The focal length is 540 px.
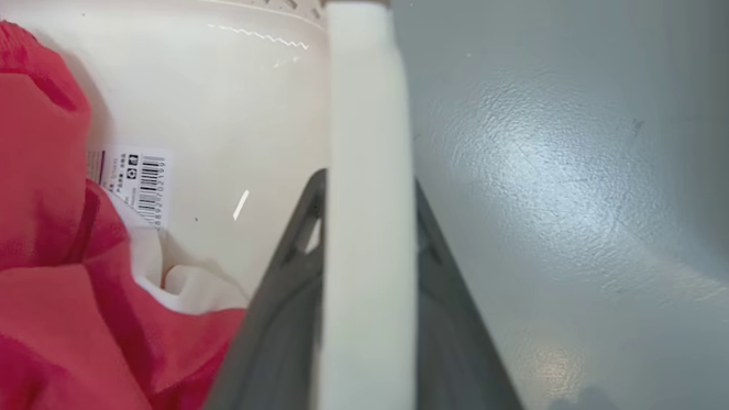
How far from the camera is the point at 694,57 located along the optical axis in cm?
32.0

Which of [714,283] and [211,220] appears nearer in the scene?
[211,220]

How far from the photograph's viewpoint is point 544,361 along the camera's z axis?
36.3 cm

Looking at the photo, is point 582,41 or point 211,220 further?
point 582,41

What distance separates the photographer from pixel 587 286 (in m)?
0.354

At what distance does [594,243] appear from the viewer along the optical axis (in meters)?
0.349

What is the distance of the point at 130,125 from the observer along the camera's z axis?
212 millimetres

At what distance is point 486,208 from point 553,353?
0.331 feet

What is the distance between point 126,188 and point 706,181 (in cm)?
32.2

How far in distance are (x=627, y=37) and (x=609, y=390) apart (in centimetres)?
22.0

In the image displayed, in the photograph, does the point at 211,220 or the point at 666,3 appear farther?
the point at 666,3

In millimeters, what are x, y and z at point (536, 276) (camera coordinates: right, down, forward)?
(109, 45, 358)

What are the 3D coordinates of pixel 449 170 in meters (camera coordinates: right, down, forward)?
(0.055, -0.023, 0.356)

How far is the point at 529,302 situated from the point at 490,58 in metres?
0.158

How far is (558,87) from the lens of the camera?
336 millimetres

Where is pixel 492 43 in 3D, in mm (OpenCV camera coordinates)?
(82, -103, 339)

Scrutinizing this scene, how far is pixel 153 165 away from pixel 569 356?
283 mm

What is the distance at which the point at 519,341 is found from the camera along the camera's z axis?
1.190 feet

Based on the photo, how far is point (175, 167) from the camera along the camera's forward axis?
21.3cm

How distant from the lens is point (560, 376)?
362 mm

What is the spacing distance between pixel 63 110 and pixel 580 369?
13.00 inches
